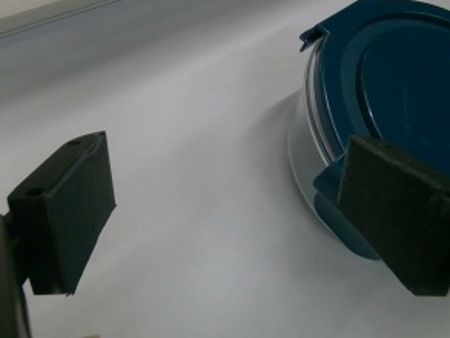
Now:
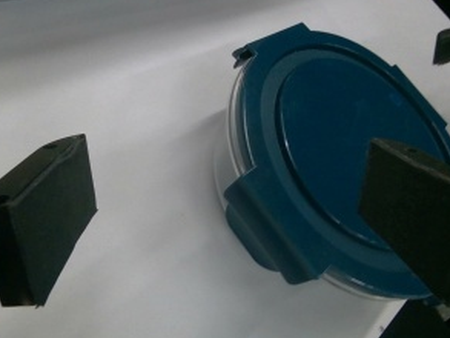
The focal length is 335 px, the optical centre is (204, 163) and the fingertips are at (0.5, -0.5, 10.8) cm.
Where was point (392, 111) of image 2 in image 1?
out of view
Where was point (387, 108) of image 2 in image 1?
out of view
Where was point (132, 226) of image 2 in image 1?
[211, 221]
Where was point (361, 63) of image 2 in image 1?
[443, 27]
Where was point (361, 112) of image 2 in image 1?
out of view
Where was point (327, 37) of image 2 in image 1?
[402, 4]
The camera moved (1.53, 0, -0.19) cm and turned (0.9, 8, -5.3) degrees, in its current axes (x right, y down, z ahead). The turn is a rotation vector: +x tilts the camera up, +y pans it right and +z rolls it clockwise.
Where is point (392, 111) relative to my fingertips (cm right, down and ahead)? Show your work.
Same point in image 1: out of view, so can't triangulate
Estimated depth ≈ 19.0 cm
Right of the camera = (x - centre x) * depth / focal length = (392 - 204) * 19.0 / 335 = 10.7 cm
Down from the camera = (y - centre y) * depth / focal length = (111 - 163) * 19.0 / 335 = -2.9 cm
Offset = (right, down, depth) - fingertips = (10.7, -2.9, 19.0) - (0.5, -0.5, 10.8) = (10.2, -2.4, 8.2) cm
If I closed now, would that point be between the fingertips? no
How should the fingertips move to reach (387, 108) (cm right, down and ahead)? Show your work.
Same point in image 1: out of view, so can't triangulate
Estimated depth ≈ 18.9 cm
Right of the camera = (x - centre x) * depth / focal length = (387 - 204) * 18.9 / 335 = 10.3 cm
Down from the camera = (y - centre y) * depth / focal length = (108 - 163) * 18.9 / 335 = -3.1 cm
Offset = (right, down, depth) - fingertips = (10.3, -3.1, 18.9) - (0.5, -0.5, 10.8) = (9.8, -2.6, 8.1) cm
If I closed now, would that point be between the fingertips? no
